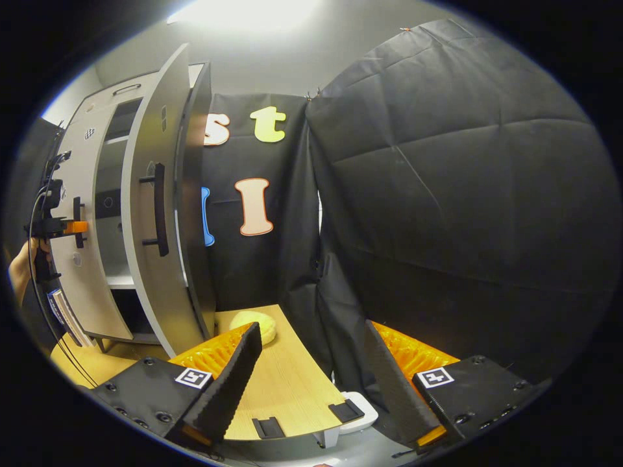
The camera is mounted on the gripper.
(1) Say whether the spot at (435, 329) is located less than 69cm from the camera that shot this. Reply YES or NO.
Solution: YES
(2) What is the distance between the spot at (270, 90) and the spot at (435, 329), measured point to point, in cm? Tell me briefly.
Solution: The distance of the spot at (270, 90) from the spot at (435, 329) is about 119.9cm.
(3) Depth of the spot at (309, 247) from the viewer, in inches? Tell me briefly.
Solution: The spot at (309, 247) lies at roughly 31.5in from the camera.
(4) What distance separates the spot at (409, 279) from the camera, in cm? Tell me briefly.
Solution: Measured from the camera, the spot at (409, 279) is 42.9cm away.
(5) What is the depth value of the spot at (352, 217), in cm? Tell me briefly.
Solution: The camera sees the spot at (352, 217) at a depth of 59.9cm.
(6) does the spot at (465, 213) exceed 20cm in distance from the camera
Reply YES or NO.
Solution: YES
